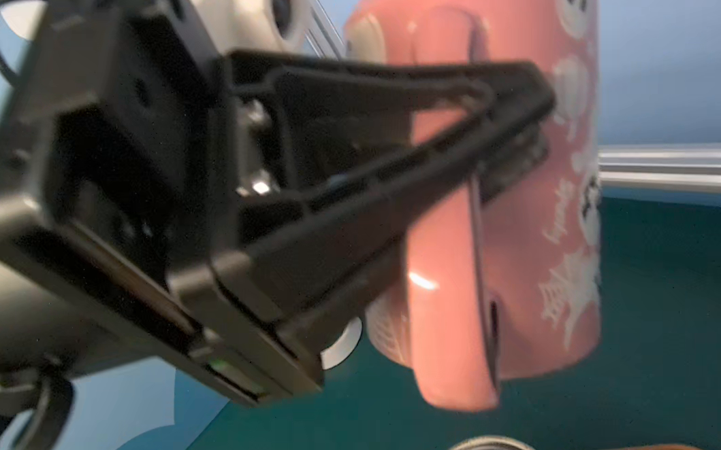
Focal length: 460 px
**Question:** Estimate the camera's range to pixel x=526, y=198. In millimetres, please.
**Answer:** ~133 mm

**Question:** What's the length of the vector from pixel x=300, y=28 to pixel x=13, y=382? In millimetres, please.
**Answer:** ~145 mm

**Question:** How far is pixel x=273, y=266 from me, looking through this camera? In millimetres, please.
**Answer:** ~90 mm

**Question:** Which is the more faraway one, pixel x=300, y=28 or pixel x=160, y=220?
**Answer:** pixel x=300, y=28

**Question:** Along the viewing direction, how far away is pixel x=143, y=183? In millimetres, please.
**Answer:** ~91 mm

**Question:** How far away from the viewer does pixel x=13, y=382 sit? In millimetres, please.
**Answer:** ~110 mm

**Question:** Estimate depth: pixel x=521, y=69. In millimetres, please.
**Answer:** ~110 mm

